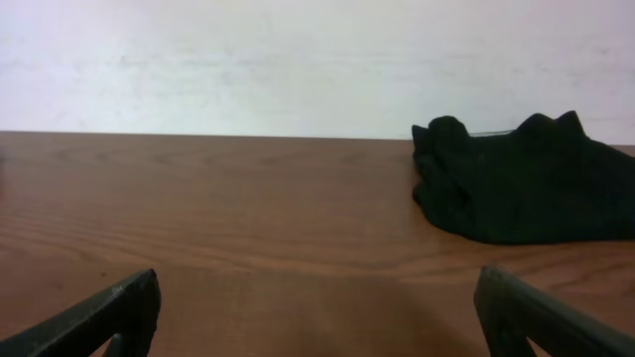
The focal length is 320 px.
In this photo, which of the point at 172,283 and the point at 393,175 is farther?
the point at 393,175

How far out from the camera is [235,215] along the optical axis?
41.2cm

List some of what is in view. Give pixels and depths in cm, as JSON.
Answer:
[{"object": "white wall", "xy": [298, 59], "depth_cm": 56.0}]

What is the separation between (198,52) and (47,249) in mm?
383

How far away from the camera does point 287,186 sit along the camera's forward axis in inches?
18.52

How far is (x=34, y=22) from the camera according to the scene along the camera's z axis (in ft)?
1.91

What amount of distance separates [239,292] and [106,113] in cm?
55.0

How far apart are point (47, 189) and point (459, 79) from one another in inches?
26.55

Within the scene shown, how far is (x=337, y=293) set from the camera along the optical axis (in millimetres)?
304

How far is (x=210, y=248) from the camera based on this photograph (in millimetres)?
359

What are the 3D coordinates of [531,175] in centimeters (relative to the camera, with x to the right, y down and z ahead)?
(28.1, -0.3, 41.4)

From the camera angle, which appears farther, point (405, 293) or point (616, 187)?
point (616, 187)

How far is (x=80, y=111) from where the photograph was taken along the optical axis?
65.8cm

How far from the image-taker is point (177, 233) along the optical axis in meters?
0.38

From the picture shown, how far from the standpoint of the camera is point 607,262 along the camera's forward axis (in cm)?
33.0

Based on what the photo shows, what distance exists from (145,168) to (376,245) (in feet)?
1.30

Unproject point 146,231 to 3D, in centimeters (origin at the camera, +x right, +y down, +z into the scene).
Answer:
(-20.3, 6.6, 38.8)

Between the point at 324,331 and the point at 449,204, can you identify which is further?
the point at 449,204
